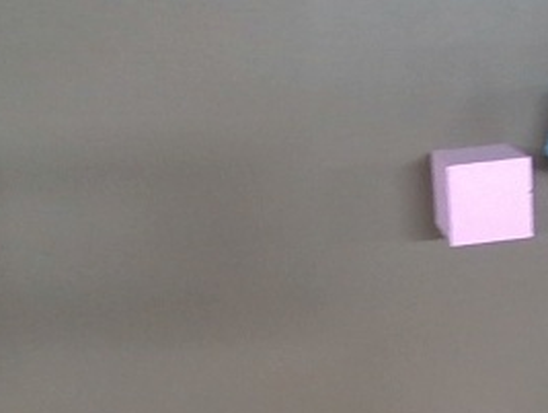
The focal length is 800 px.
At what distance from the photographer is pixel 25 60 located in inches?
23.83

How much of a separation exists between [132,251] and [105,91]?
0.407ft

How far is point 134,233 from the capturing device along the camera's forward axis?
0.633 meters

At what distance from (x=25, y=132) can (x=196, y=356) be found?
21.8 cm

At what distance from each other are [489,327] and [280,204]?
204 millimetres

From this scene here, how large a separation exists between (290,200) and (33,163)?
7.67 inches

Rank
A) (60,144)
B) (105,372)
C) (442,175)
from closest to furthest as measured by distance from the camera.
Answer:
(442,175) < (60,144) < (105,372)

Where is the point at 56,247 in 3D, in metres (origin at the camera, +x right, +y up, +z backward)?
(-0.168, -0.033, -0.638)

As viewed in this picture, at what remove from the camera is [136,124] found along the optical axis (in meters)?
0.614

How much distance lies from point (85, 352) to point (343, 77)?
0.303m

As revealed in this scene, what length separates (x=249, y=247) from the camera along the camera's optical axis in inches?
25.00

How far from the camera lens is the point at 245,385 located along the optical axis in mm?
663

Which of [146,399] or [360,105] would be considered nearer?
[360,105]

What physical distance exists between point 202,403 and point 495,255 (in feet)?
0.898

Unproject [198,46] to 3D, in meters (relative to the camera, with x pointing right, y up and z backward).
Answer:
(-0.054, 0.116, -0.600)

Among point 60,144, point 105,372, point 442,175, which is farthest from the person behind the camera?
point 105,372

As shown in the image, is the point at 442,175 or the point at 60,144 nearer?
the point at 442,175

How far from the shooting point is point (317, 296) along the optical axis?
2.111ft

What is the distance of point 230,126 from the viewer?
61.3 centimetres

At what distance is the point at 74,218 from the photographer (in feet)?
2.072

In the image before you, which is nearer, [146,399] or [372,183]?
[372,183]

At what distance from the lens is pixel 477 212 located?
56.6 cm

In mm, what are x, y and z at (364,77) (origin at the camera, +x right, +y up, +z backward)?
(69, 97, -603)
